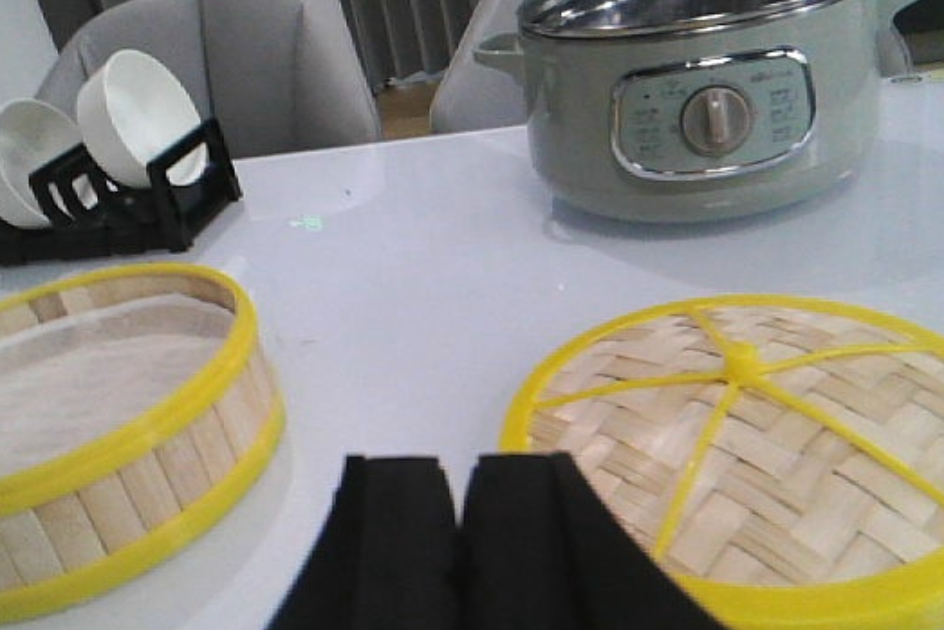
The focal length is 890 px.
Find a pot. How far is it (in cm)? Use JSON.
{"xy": [697, 74], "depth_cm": 52.7}
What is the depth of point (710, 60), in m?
0.526
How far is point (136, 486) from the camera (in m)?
0.393
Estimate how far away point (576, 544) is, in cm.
9.1
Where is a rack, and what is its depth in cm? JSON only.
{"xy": [100, 215], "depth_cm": 78.8}
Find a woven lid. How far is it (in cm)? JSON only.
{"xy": [813, 459], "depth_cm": 33.9}
